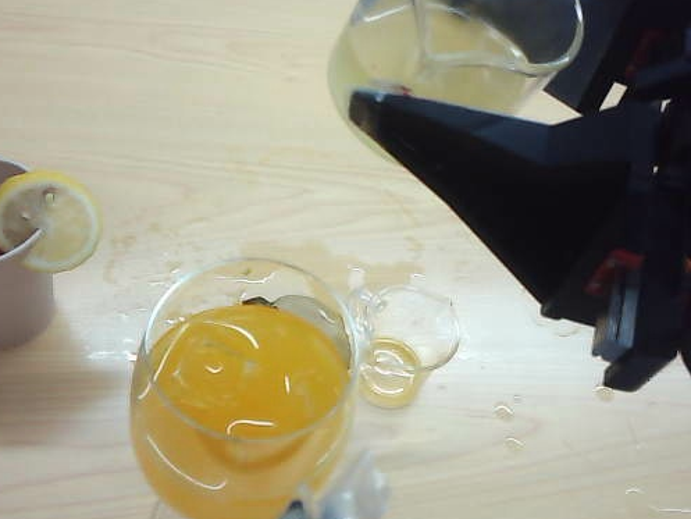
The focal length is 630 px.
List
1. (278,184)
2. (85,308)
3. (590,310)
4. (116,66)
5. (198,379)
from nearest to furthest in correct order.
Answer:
(590,310) < (198,379) < (85,308) < (278,184) < (116,66)

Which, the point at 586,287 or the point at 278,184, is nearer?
the point at 586,287

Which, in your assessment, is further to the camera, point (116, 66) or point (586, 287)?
point (116, 66)

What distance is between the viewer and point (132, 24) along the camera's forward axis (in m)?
0.59

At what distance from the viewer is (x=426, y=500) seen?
376 mm

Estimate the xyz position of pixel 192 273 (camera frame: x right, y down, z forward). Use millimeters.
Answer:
(-102, 9, 426)

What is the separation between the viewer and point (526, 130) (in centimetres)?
16.3

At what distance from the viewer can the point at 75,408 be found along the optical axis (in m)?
0.37

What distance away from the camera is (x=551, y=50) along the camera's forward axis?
191 mm

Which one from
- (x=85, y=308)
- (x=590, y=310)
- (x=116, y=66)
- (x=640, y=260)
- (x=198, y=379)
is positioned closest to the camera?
(x=640, y=260)

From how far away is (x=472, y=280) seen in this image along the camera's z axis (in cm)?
48.7

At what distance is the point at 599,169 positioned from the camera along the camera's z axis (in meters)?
0.15

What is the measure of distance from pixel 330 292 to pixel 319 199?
0.09m

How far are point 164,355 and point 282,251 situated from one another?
0.27 metres

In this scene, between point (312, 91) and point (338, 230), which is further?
point (312, 91)

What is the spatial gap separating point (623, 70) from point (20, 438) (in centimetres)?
34.7

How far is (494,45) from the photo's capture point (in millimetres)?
193

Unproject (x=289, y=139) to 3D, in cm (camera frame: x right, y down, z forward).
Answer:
(-4.7, -10.2, 54.1)

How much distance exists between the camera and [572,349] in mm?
465

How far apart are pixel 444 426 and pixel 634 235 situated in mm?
285

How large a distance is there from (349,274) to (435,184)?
28.7 cm

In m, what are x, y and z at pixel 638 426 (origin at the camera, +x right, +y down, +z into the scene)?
(0.206, 0.118, 0.436)

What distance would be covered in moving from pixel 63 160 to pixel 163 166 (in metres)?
0.07
